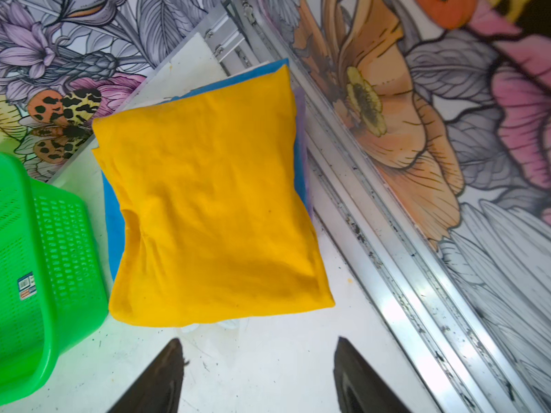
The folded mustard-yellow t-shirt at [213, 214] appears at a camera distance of 8 inches.
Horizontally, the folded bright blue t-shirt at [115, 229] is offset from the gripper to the left.
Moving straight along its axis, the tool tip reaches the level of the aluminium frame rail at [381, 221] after 7 inches.
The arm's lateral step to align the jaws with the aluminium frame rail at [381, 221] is 6 inches right.
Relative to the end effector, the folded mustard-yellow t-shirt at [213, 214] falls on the left.
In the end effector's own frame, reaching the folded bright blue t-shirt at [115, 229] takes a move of 7 inches left, 2 inches down and 7 inches forward.
